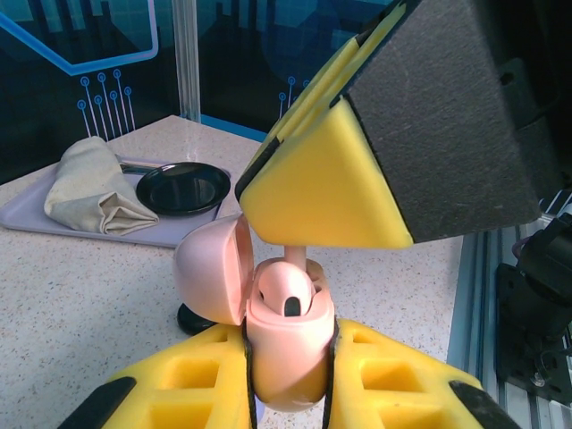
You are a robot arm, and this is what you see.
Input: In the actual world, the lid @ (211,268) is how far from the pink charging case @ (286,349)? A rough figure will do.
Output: 0.02m
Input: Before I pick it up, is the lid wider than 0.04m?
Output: nope
